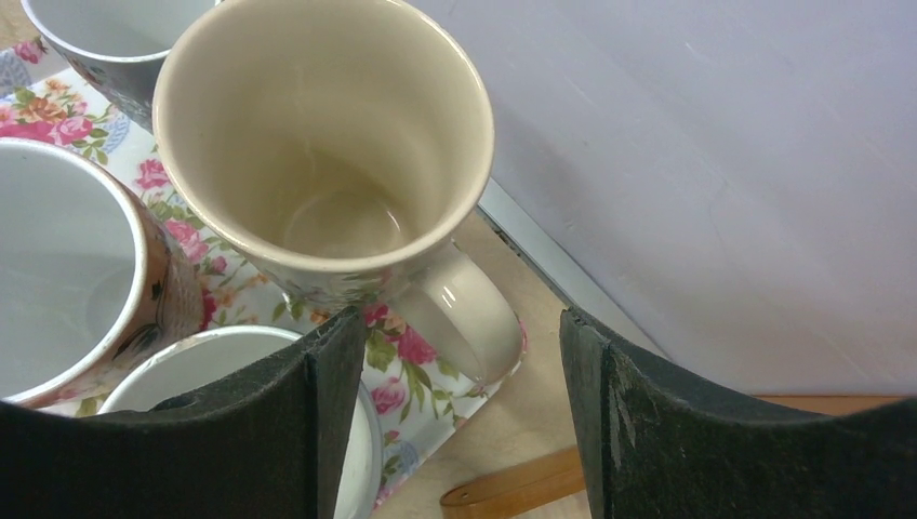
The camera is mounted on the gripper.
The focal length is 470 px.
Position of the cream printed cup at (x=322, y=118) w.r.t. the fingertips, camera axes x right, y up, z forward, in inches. [-2.0, 2.8, 0.9]
